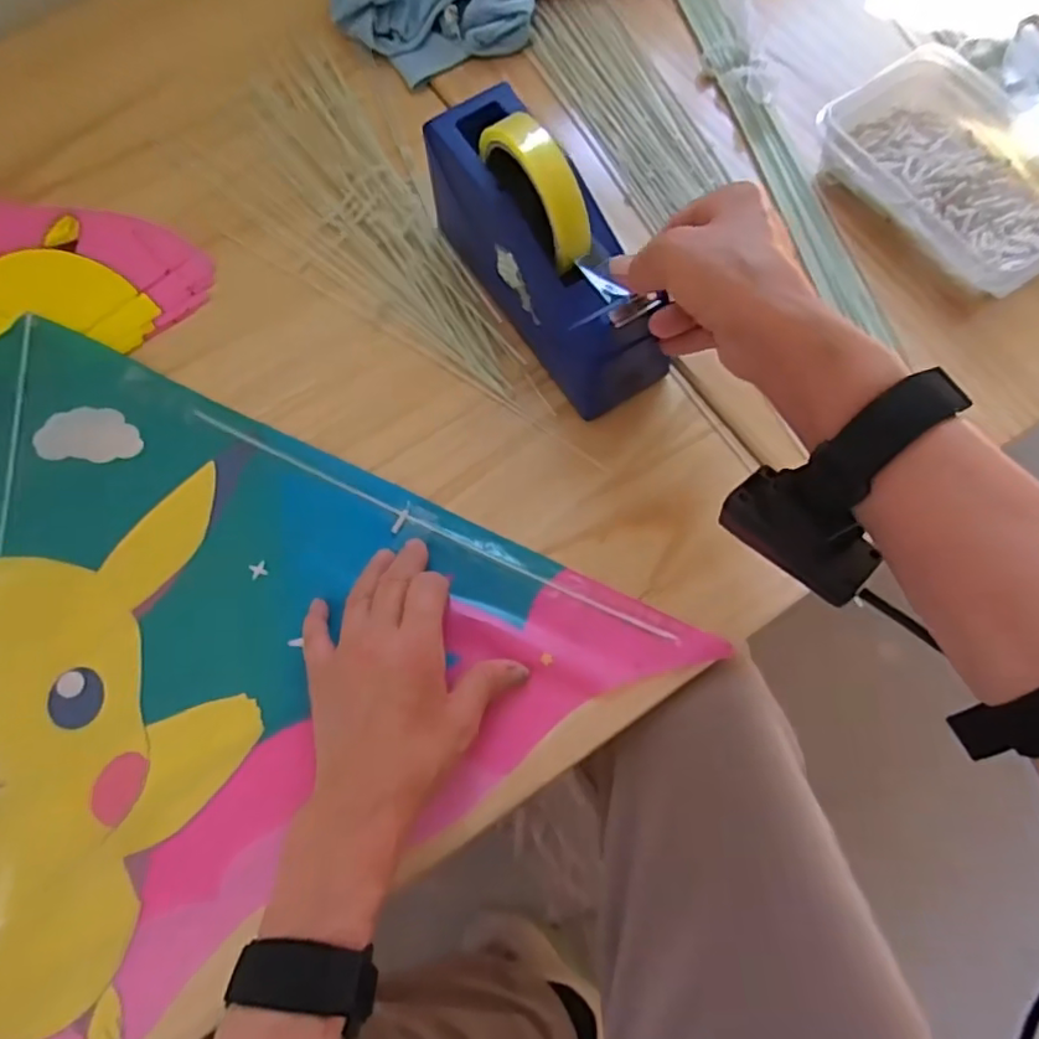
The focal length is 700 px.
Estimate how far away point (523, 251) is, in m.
0.413
